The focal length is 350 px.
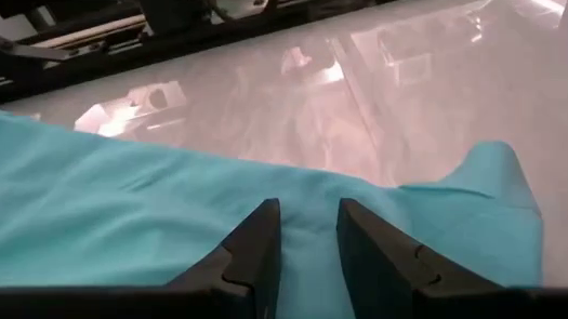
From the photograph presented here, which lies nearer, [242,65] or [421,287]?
[421,287]

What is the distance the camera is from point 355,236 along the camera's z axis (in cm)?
8.8

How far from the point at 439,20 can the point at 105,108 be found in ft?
0.787

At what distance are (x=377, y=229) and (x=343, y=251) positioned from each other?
0.68 inches

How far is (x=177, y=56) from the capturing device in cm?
28.2

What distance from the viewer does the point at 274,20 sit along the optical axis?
0.271m

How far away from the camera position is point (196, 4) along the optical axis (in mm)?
277

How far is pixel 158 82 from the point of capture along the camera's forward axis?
0.853ft

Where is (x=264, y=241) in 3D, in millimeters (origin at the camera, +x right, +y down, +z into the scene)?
(-4, 17, 75)

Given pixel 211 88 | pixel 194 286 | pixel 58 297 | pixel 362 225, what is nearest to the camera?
pixel 58 297

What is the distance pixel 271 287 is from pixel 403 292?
0.029m

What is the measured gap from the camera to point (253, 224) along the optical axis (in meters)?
0.084

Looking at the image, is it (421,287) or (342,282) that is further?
(342,282)

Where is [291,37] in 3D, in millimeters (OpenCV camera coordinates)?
(5, -91, 262)

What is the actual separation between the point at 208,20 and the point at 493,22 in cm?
20.3

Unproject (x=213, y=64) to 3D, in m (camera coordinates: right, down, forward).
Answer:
(-0.053, -0.071, 0.260)

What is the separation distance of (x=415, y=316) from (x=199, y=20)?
27.7 cm

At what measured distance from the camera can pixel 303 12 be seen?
0.269m

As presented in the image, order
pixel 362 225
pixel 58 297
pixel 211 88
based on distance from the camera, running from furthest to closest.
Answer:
pixel 211 88 > pixel 362 225 > pixel 58 297

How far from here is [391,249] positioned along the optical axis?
0.240 feet

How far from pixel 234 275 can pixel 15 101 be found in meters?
0.335

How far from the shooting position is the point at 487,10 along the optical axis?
8.89 inches

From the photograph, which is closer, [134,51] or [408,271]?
[408,271]
